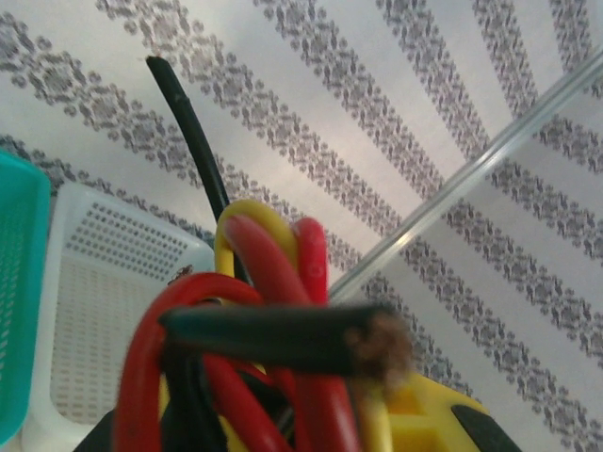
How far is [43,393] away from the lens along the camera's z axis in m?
0.276

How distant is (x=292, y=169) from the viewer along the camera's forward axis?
69.1cm

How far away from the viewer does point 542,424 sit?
0.650 meters

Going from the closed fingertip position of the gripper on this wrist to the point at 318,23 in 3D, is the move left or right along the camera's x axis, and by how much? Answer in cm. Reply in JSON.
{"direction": "right", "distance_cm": 3.4}

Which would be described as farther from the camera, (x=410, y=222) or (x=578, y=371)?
(x=410, y=222)

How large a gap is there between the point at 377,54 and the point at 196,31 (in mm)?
296

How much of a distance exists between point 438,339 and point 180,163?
646 millimetres

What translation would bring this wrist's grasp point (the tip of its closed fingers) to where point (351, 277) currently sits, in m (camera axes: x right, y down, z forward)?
(0.147, 0.092, 0.875)

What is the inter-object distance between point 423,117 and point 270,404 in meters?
0.763

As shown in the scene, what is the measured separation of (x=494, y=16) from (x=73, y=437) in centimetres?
83.7

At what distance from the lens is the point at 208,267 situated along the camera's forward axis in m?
0.620

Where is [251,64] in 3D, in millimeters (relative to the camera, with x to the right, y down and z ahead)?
(-64, -240, 538)

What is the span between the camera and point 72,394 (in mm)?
392

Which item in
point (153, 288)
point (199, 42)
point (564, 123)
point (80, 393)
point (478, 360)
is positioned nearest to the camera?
point (80, 393)

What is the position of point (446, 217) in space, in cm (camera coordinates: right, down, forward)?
(36.7, -2.9, 90.0)

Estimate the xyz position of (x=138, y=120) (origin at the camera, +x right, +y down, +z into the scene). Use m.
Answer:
(-0.223, -0.154, 0.522)

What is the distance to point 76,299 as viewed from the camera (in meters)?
0.484

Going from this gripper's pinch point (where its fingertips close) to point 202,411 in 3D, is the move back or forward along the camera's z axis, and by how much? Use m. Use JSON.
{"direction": "back", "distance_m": 0.032}

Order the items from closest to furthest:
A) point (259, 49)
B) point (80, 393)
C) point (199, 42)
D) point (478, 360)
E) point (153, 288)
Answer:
1. point (80, 393)
2. point (199, 42)
3. point (259, 49)
4. point (153, 288)
5. point (478, 360)

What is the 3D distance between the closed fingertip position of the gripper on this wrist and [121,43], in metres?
0.497

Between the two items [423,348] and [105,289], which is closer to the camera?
[105,289]

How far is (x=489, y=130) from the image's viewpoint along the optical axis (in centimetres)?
84.1

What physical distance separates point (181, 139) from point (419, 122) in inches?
18.34

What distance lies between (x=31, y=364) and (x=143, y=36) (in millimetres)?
389

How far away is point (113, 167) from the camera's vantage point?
1.802 feet

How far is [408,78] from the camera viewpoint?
0.664 meters

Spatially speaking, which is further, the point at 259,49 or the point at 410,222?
the point at 410,222
